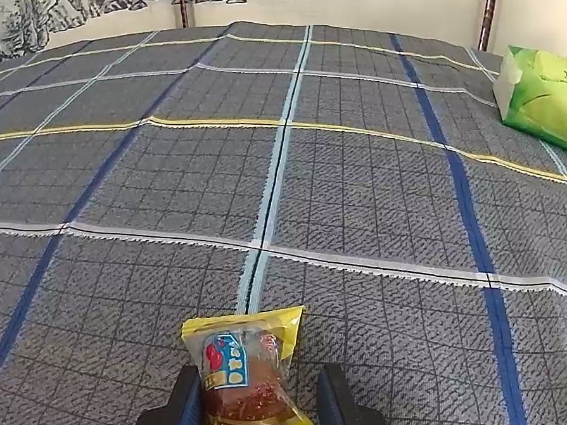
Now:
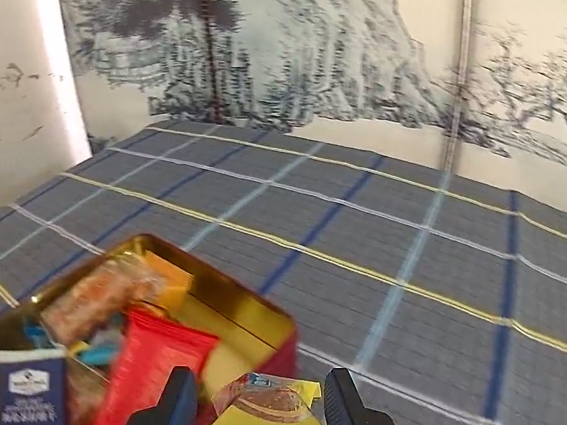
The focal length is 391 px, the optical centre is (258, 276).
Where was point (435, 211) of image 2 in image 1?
[118, 62]
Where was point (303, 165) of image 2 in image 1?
[11, 75]
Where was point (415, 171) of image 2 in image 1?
[120, 41]
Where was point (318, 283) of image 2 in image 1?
out of view
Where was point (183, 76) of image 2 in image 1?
out of view
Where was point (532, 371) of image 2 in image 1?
[162, 159]
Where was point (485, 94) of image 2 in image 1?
out of view
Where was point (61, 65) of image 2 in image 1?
out of view
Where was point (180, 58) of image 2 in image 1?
out of view
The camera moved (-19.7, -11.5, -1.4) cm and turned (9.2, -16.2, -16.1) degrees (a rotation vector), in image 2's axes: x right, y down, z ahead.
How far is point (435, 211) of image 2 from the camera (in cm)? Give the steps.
In image 1: (118, 62)
Lens distortion: too large to triangulate
Depth ≈ 43.9 cm
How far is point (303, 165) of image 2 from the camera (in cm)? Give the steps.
In image 1: (11, 75)
Lens distortion: too large to triangulate
Depth ≈ 54.2 cm
